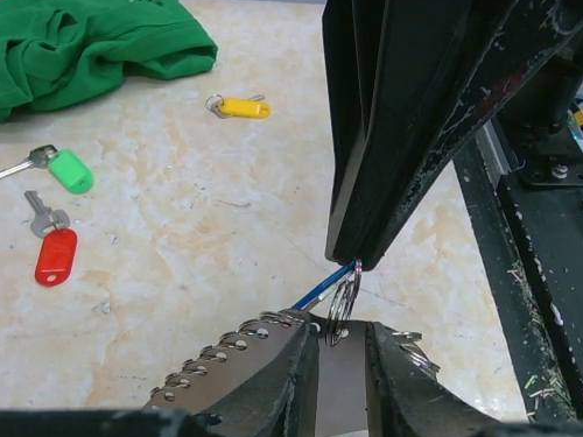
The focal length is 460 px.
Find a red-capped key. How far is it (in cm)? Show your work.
Position in the image: (60, 242)
Edges: (40, 252), (72, 261)
Size in the image = sqrt((72 - 40)^2 + (261 - 252)^2) = 33 px
Real size ≈ 2.4 cm
Distance from the camera = focal length * real size / size in the image = 460 * 2.4 / 33 = 33.5 cm
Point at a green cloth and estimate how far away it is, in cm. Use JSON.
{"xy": [44, 53], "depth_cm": 36.2}
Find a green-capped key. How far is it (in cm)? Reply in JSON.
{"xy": [70, 170], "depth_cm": 35.5}
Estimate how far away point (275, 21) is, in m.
0.537
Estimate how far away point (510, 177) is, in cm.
39.9
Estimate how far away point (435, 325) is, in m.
0.308
